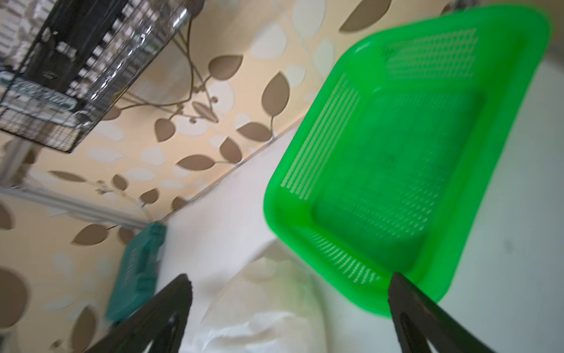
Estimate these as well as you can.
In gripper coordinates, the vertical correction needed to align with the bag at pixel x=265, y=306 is 0.19m down.
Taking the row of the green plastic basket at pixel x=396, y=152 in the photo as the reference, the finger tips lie below it.
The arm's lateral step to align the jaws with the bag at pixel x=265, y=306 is 0.03m to the left.
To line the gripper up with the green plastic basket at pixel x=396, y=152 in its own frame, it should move 0.18m to the right and 0.03m down.
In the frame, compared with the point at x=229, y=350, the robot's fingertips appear higher.
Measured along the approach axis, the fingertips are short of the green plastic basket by 0.25m.
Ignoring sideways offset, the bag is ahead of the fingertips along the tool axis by 0.11m.
